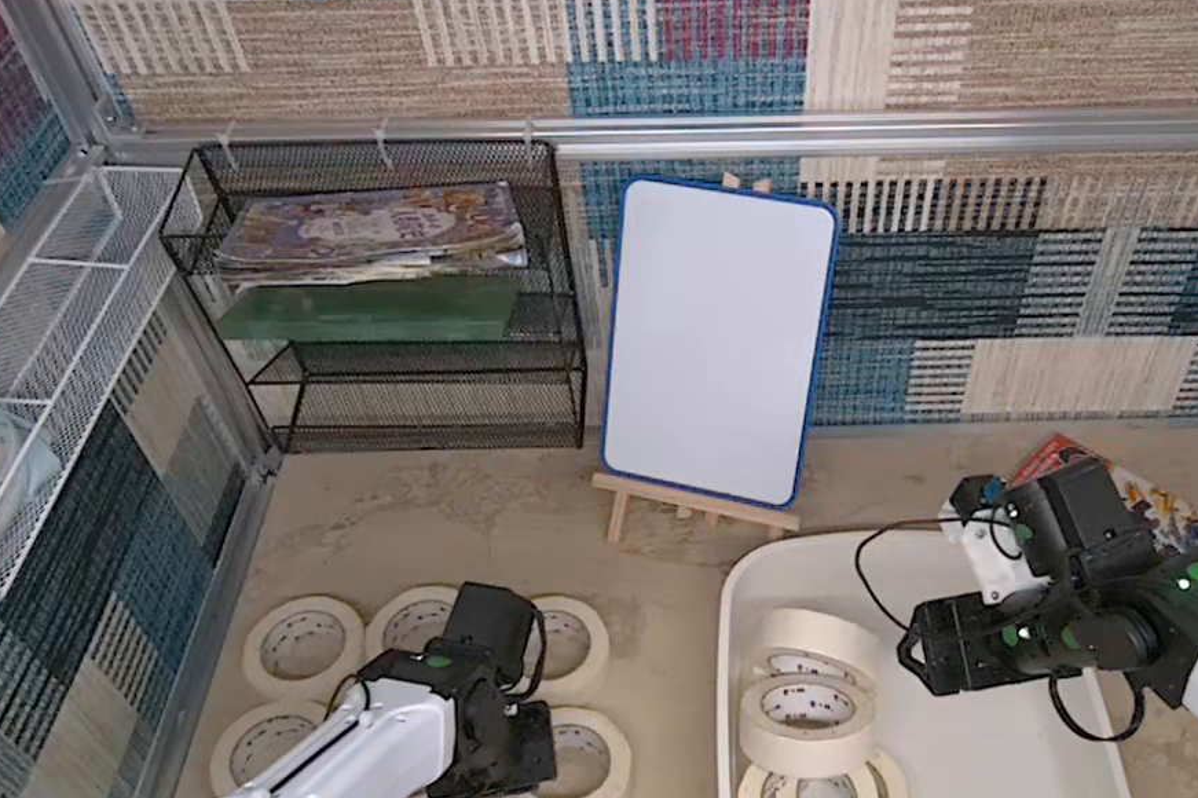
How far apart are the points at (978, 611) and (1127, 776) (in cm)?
25.5
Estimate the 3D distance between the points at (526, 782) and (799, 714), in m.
0.254
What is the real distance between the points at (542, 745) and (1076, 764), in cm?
47.6
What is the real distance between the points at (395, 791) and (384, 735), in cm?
3.3
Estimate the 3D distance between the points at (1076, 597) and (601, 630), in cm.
51.0
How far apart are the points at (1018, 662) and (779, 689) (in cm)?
27.8
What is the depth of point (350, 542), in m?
1.152
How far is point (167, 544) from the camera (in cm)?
108.1
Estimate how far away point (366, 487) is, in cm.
119.5
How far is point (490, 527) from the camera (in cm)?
115.4
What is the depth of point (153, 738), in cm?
104.3
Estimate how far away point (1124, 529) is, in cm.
61.9
